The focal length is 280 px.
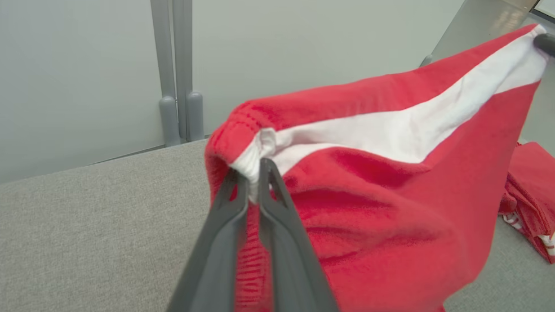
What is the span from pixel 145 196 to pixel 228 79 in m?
0.446

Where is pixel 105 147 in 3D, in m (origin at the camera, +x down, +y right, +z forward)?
(-0.020, -0.423, 0.625)

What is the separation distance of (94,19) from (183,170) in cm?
33.5

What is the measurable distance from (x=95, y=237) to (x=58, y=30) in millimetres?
386

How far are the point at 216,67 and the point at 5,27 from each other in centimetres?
39.4

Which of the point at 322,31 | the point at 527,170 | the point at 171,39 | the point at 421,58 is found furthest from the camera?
the point at 421,58

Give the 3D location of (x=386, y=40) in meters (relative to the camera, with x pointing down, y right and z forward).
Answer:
(-0.362, 0.338, 0.892)

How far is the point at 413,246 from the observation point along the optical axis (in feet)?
0.528

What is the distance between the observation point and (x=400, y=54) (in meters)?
0.985

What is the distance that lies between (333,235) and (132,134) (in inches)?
25.44

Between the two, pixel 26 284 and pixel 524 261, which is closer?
pixel 26 284

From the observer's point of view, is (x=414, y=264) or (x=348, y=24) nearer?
(x=414, y=264)

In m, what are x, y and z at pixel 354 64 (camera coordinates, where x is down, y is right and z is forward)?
(-0.290, 0.239, 0.895)

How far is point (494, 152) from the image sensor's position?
0.748 ft

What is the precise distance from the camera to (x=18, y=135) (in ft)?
1.608

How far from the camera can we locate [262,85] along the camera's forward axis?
2.488ft

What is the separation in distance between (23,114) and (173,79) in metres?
0.308

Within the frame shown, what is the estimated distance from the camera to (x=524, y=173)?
43.3 cm

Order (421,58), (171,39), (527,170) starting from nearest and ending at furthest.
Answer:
(527,170), (171,39), (421,58)

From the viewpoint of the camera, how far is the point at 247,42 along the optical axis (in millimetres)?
634

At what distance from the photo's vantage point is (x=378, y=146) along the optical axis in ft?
0.556

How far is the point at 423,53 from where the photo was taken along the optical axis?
3.462 ft

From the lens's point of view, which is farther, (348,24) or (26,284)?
(348,24)
